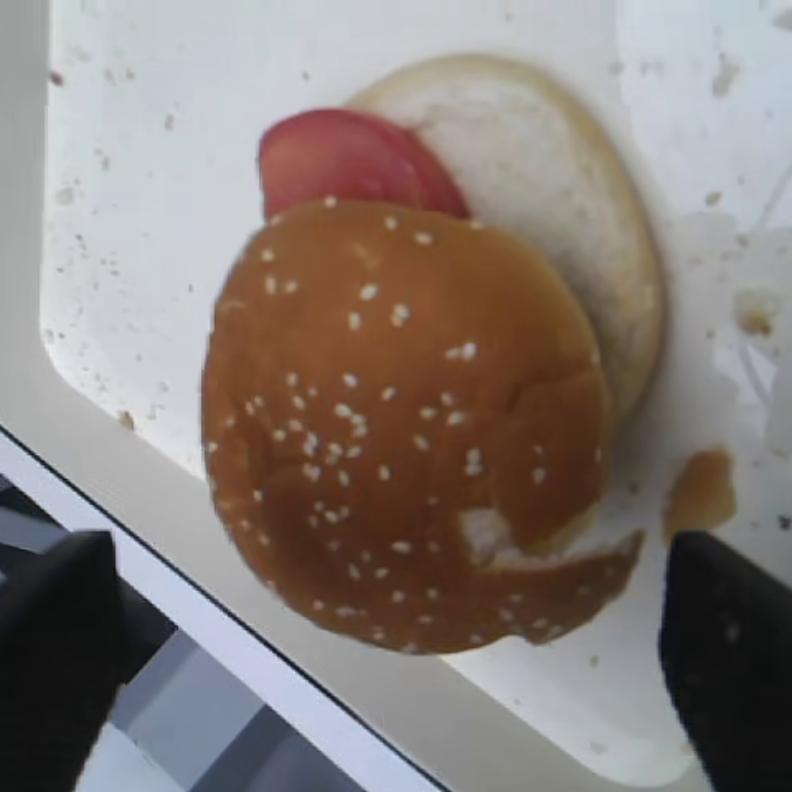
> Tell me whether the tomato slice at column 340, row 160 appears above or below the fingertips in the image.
above
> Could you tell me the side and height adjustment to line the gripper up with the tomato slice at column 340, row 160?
1.0 cm left; 5.5 cm up
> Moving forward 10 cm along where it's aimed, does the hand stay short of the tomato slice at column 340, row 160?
no
